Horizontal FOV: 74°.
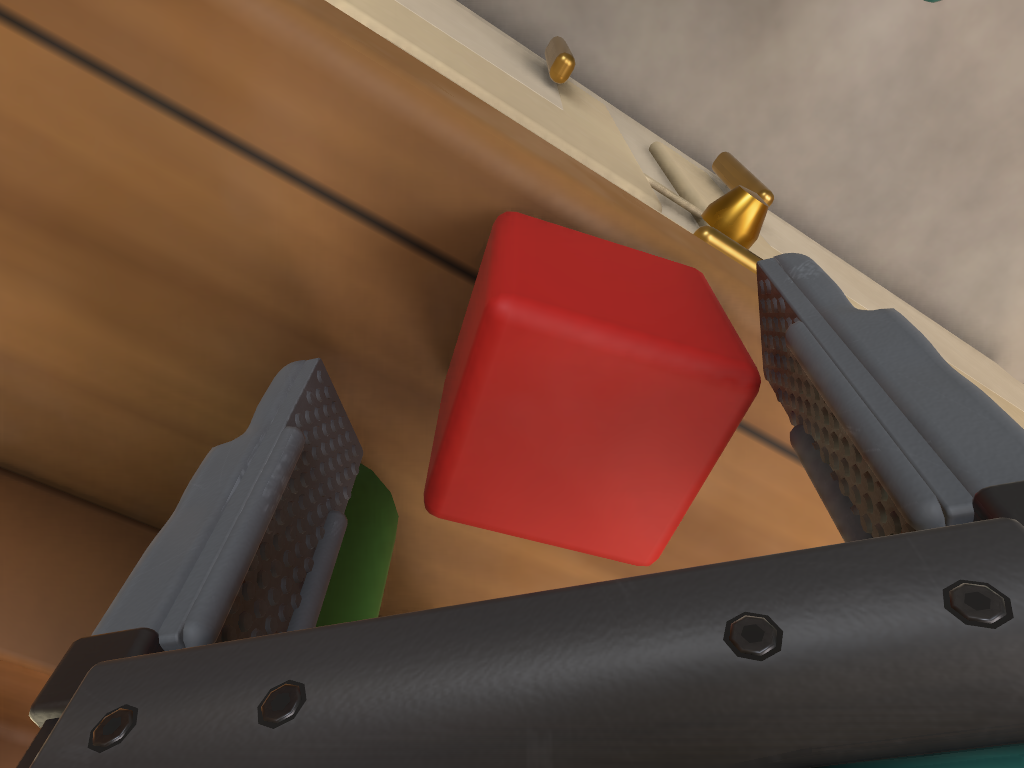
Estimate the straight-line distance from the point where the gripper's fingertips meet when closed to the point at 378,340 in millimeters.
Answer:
43

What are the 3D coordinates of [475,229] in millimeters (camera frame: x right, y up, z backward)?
(-8, 35, -153)

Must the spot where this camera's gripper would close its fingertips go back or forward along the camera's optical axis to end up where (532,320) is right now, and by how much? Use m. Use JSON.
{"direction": "back", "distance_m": 0.044}

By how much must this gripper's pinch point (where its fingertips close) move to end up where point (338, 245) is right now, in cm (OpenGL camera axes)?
(-4.6, 2.7, -0.2)

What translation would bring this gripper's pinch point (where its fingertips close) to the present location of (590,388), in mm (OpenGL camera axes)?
(6, -5, 38)

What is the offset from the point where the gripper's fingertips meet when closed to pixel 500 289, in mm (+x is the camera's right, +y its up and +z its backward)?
(-9, 11, 41)

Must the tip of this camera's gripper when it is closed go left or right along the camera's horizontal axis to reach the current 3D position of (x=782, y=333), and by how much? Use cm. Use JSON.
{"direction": "right", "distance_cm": 4.5}

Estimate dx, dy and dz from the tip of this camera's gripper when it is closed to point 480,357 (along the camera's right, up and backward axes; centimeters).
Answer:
(-1.2, 0.0, 4.0)

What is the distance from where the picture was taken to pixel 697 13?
34.65 inches

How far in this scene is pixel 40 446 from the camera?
0.19m

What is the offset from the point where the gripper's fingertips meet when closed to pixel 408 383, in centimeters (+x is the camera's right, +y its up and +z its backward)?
(-3.3, -0.4, -2.1)

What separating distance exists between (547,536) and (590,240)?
6.3 centimetres

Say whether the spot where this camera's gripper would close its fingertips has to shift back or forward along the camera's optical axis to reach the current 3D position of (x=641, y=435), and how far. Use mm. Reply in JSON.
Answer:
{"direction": "back", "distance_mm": 33}

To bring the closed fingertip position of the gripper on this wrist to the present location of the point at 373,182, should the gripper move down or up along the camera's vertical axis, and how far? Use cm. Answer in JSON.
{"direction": "up", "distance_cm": 3.9}

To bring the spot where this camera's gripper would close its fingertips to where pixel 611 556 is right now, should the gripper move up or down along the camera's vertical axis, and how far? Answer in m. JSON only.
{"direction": "down", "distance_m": 0.039}

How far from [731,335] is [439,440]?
58 mm

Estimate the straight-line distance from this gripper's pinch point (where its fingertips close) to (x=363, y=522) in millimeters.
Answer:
64

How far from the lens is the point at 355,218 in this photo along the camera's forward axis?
0.15 meters

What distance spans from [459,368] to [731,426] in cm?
5.0

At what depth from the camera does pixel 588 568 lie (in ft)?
0.68
